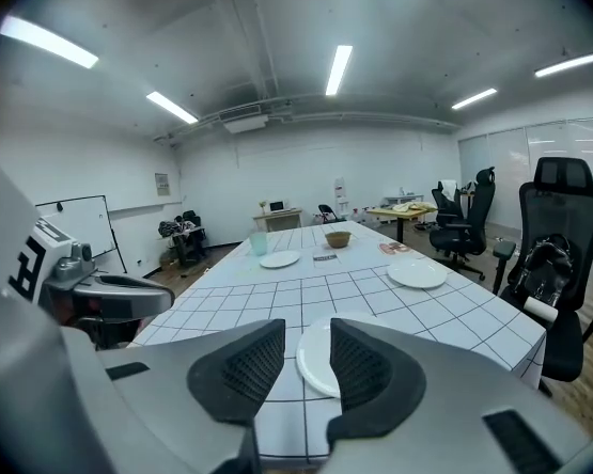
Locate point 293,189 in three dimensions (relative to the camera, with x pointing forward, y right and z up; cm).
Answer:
(391.4, -8.5, 117.6)

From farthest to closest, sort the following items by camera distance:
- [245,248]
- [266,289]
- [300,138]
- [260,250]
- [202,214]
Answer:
1. [202,214]
2. [300,138]
3. [245,248]
4. [260,250]
5. [266,289]

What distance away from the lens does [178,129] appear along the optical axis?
113.50 inches

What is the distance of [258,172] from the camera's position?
3.86 metres

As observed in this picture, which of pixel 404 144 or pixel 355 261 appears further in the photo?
pixel 404 144

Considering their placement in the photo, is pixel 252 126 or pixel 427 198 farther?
pixel 427 198

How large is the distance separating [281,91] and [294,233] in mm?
3778

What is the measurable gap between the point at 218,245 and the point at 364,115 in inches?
195.81

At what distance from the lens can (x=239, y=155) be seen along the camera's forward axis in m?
3.78

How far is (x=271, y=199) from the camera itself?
3984 millimetres

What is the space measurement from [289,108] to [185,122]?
7.570 feet

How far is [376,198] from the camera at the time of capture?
383.6cm

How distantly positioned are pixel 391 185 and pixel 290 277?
4381 mm

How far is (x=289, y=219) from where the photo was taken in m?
4.10

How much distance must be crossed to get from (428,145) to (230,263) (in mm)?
5669

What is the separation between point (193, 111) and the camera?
280.7 centimetres

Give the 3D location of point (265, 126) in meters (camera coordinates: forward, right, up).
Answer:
(3.614, -0.804, 2.788)

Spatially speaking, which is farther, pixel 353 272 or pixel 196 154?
pixel 196 154

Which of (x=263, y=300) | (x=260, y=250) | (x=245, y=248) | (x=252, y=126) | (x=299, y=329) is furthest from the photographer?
(x=252, y=126)

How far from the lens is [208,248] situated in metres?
4.31

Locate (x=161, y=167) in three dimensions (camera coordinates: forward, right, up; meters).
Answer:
(3.218, -3.361, 1.739)

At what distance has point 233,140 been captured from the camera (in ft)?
12.13

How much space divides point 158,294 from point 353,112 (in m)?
4.22
